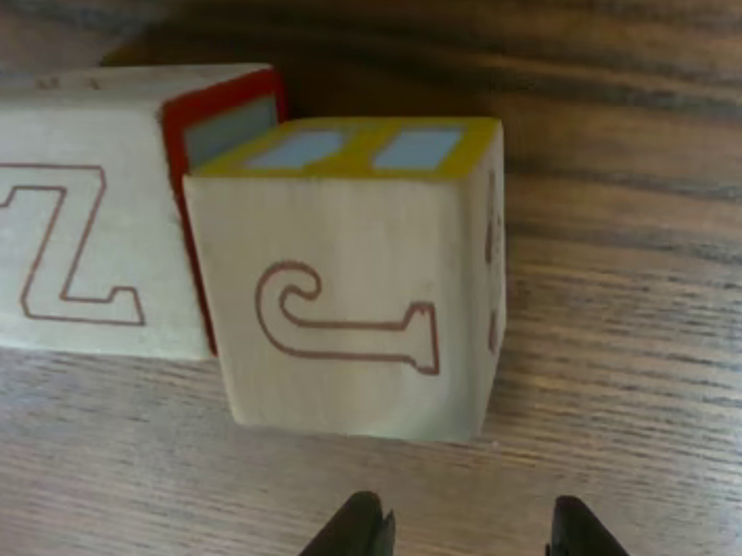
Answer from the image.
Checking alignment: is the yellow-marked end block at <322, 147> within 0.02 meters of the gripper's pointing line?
Nope.
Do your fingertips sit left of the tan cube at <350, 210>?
Nope.
